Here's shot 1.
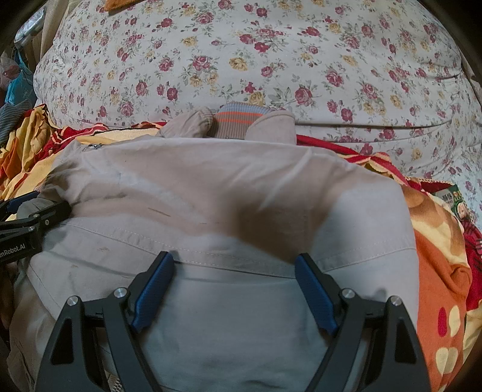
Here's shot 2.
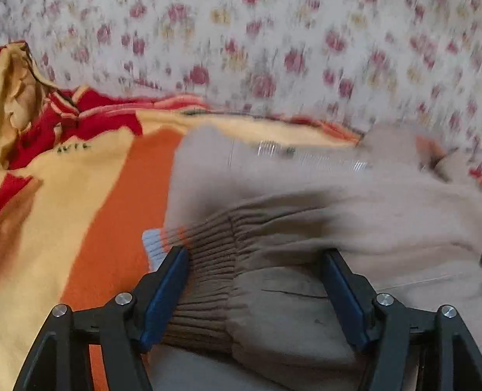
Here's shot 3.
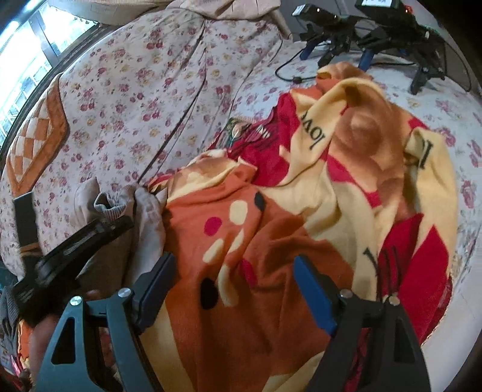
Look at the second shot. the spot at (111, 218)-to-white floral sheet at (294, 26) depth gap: 7.6 cm
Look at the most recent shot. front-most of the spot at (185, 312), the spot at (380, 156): The spot at (380, 156)
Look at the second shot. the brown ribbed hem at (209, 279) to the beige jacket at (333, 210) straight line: 7.4 cm
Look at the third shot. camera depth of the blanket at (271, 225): 17.8 cm
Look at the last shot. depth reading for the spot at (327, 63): 24.2 cm
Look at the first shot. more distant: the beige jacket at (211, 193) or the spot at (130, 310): The beige jacket at (211, 193)
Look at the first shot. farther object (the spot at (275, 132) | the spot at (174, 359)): The spot at (275, 132)
